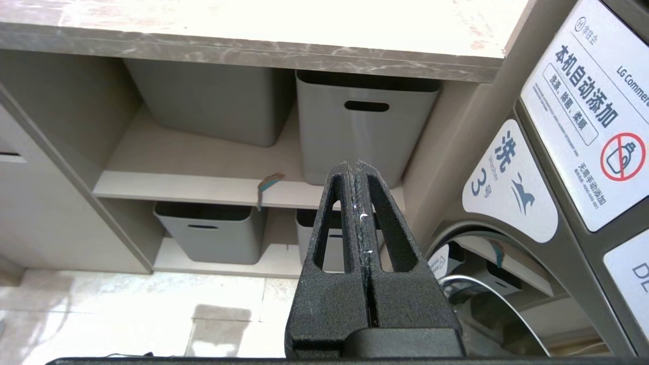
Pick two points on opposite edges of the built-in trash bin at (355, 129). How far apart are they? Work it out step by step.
True size: about 23.1 cm
Opposite edges: (299, 126), (419, 133)
Size in pixels = sqrt((419 - 299)^2 + (133 - 126)^2) = 120 px
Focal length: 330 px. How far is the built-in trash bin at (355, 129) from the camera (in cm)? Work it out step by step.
Depth = focal length * true size / size in pixels = 330 * 23.1 / 120 = 63.5 cm
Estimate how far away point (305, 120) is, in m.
0.621
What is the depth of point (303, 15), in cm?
43.8
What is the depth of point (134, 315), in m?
1.007
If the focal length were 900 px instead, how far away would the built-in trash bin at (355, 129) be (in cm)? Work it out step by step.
Depth = focal length * true size / size in pixels = 900 * 23.1 / 120 = 173.2 cm
